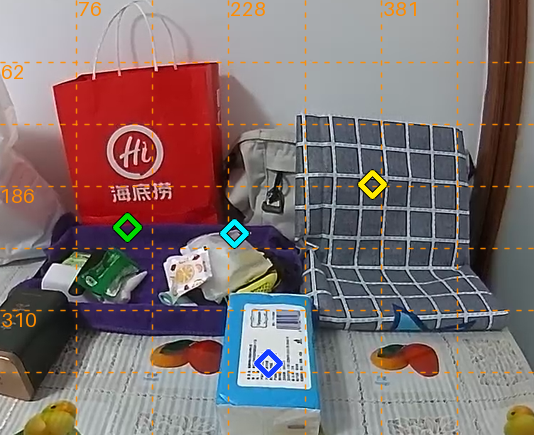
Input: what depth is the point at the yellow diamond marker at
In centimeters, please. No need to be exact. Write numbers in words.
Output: sixty centimetres
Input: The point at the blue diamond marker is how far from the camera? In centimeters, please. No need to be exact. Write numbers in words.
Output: thirty-eight centimetres
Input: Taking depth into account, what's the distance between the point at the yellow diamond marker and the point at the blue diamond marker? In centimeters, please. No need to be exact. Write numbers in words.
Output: thirty-two centimetres
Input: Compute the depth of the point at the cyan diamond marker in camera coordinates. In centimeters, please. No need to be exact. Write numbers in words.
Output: sixty centimetres
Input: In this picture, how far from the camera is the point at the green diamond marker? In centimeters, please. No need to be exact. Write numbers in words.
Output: sixty-seven centimetres
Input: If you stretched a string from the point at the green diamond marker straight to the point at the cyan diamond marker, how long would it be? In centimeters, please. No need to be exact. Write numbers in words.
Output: nineteen centimetres
